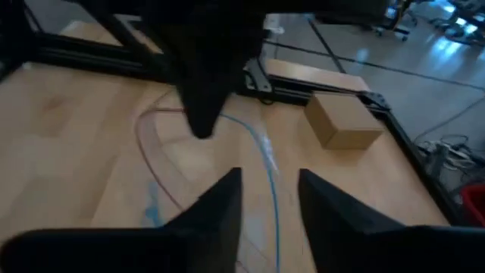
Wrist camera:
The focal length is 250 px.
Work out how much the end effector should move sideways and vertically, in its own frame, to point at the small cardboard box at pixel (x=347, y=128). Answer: right by 0.166 m, then down by 0.079 m
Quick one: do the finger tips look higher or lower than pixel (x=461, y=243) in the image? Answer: higher
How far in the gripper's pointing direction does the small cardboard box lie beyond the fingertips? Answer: about 0.309 m
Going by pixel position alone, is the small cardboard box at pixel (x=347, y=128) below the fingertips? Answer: no
